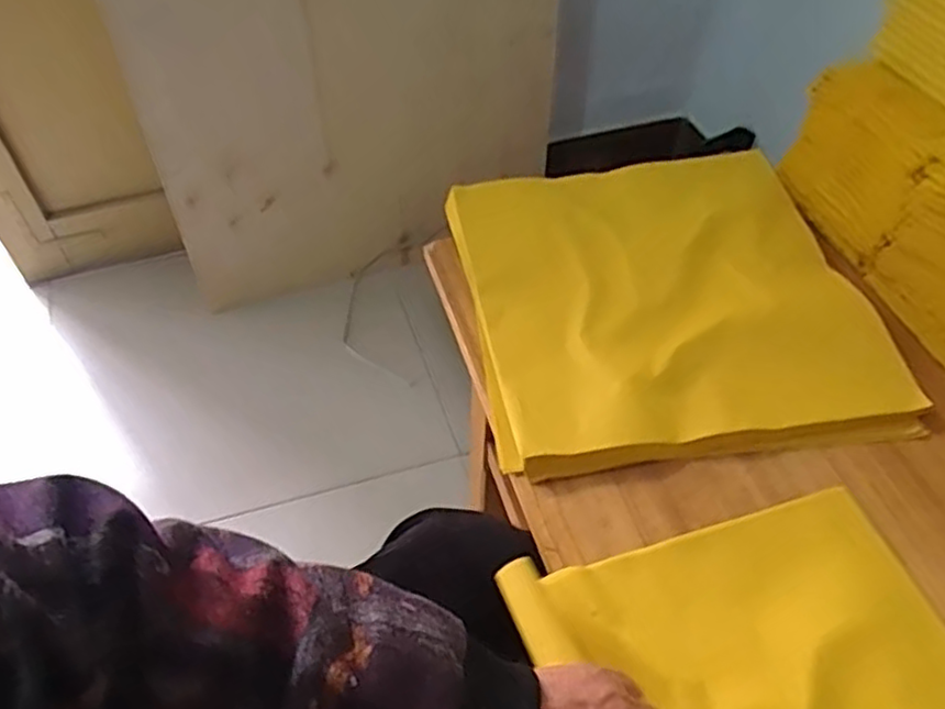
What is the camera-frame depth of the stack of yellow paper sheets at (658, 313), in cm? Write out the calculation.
Edge pixels: (497, 454), (932, 402)
Real size parallel to the image plane ≈ 35.9 cm
Apparent size = √((932 − 497)² + (454 − 402)²) = 438 px
Focal length ≈ 750 px
Distance = focal length × real size ÷ apparent size = 750 × 35.9 ÷ 438 = 61.5 cm
